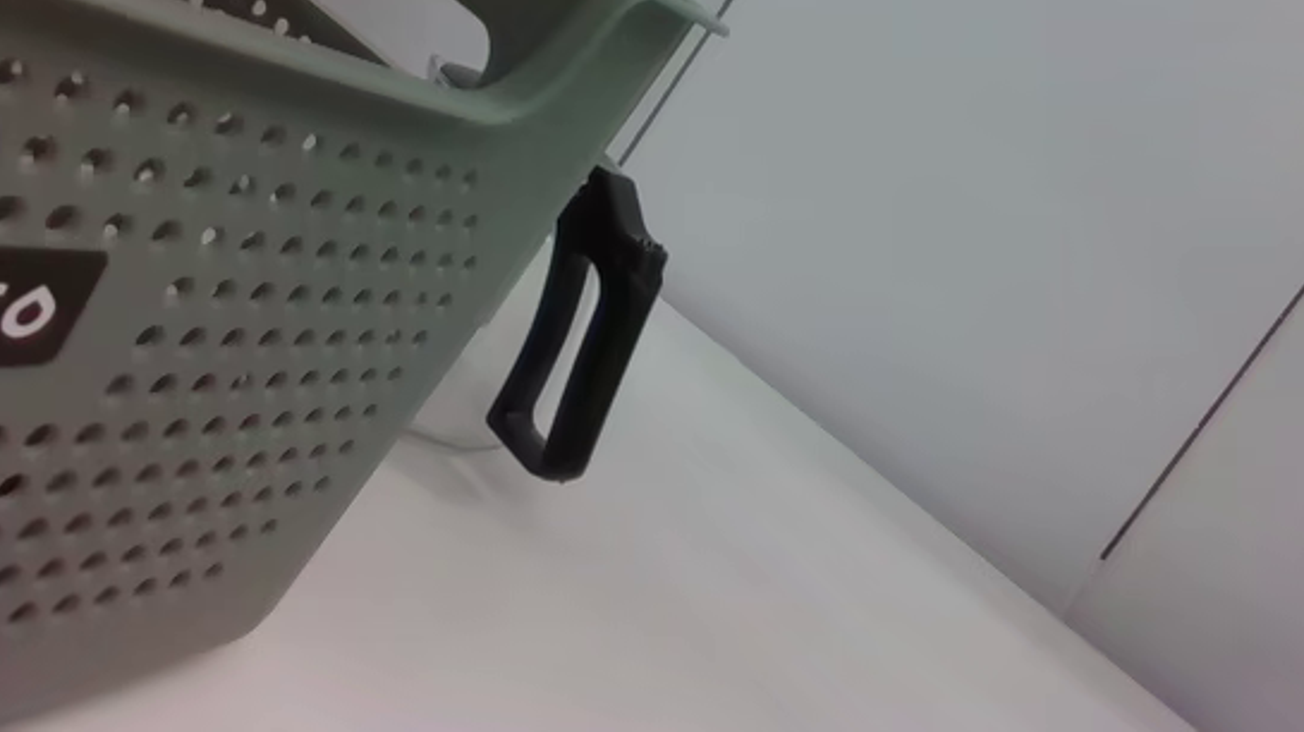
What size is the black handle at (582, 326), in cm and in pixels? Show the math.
Physical span: about 10.5 cm
Opposite edges: (531, 469), (633, 188)
Span in pixels = sqrt((633 - 531)^2 + (469 - 188)^2) = 299 px
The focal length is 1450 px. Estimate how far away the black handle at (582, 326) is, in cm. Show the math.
Depth = focal length * physical span / span in pixels = 1450 * 10.5 / 299 = 50.9 cm
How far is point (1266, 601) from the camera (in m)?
0.826
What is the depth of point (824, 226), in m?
0.924
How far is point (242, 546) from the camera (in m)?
0.314
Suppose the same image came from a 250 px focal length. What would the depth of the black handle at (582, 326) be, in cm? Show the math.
Depth = focal length * physical span / span in pixels = 250 * 10.5 / 299 = 8.8 cm
